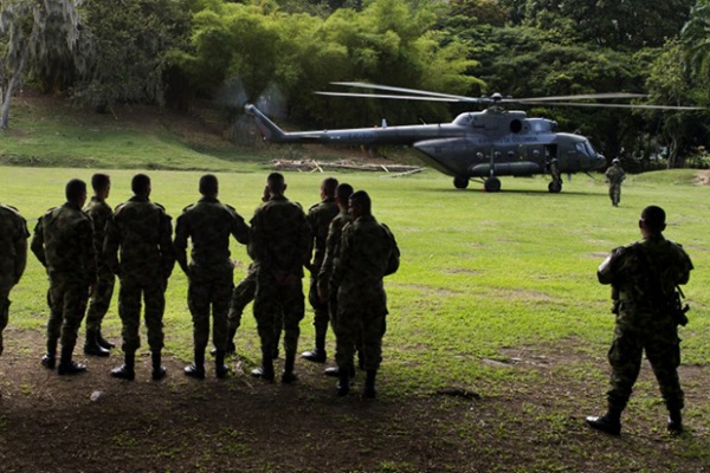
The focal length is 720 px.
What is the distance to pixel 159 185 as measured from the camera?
21016 mm

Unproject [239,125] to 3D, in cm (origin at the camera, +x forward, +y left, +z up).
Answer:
(4212, 677, 649)

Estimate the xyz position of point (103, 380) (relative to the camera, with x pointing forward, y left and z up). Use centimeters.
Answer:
(528, 185, -106)

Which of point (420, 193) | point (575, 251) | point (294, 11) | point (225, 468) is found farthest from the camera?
point (294, 11)

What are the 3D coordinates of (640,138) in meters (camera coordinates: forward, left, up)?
(48.66, -19.37, 6.62)

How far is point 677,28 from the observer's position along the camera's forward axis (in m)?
48.8

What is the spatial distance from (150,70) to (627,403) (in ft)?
128

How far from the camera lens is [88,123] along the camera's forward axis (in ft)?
131

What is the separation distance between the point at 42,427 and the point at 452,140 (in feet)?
64.3

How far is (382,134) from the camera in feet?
74.6

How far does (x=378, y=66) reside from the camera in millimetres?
43344

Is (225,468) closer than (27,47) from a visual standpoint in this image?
Yes

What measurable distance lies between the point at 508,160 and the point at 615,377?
18.9 meters

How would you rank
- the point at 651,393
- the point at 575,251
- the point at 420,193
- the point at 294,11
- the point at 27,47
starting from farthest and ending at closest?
the point at 294,11, the point at 27,47, the point at 420,193, the point at 575,251, the point at 651,393

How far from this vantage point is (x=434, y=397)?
5145 millimetres

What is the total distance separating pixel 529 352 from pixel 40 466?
403 cm

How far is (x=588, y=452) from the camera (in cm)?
430

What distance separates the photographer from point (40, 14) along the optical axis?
114 ft

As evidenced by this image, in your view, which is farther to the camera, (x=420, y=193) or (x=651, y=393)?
(x=420, y=193)

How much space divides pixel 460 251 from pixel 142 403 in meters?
7.36

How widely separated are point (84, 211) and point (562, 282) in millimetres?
6079

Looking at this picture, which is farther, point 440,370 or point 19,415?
point 440,370

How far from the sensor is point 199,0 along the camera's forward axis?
145 ft
